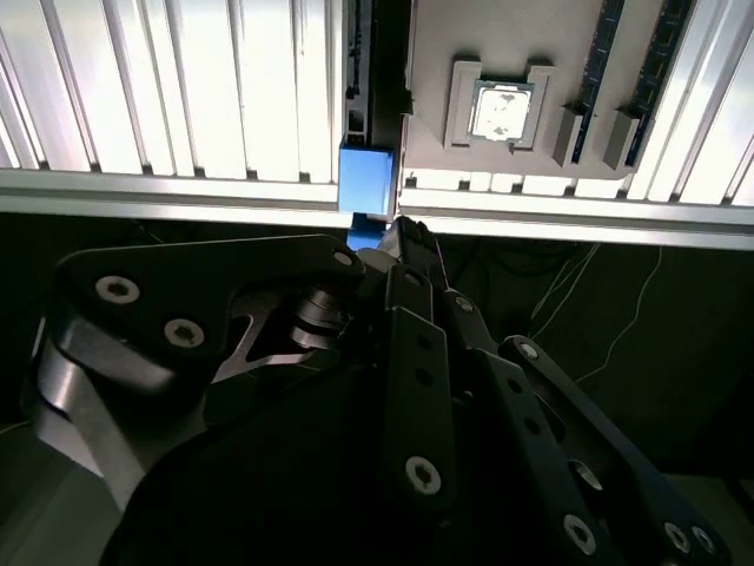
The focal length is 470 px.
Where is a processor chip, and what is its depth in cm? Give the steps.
Location: (501, 103)
Edges: (473, 107), (527, 115)
Size in the image = sqrt((527 - 473)^2 + (115 - 107)^2) = 55 px
Actual size ≈ 3.5 cm
Distance = focal length * actual size / size in the image = 470 * 3.5 / 55 = 29.9 cm
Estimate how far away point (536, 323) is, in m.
1.468
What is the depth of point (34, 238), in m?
1.343
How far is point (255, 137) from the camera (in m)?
0.334
